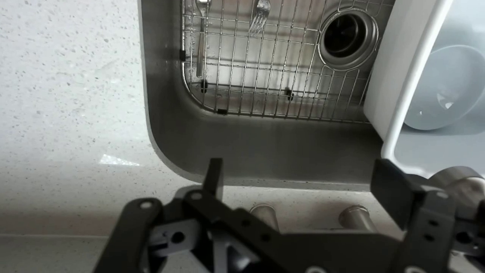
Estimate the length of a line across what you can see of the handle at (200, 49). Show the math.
True size ~ 11.2 cm
Opposite edges: (199, 77), (203, 18)
Size in the image = sqrt((203 - 199)**2 + (77 - 18)**2) = 59 px
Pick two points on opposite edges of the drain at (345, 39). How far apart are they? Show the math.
True size ~ 12.3 cm
Opposite edges: (318, 39), (377, 39)
Size in the image = 377 - 318 = 59 px
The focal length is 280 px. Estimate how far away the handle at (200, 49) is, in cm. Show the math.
Depth = focal length * true size / size in the image = 280 * 11.2 / 59 = 53.2 cm
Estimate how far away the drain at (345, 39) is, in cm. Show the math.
Depth = focal length * true size / size in the image = 280 * 12.3 / 59 = 58.4 cm
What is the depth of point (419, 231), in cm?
8.7
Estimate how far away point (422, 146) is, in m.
0.53
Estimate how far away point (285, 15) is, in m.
0.52
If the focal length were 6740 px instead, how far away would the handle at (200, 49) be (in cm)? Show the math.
Depth = focal length * true size / size in the image = 6740 * 11.2 / 59 = 1279.5 cm
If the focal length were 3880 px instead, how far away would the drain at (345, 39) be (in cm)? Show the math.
Depth = focal length * true size / size in the image = 3880 * 12.3 / 59 = 808.9 cm
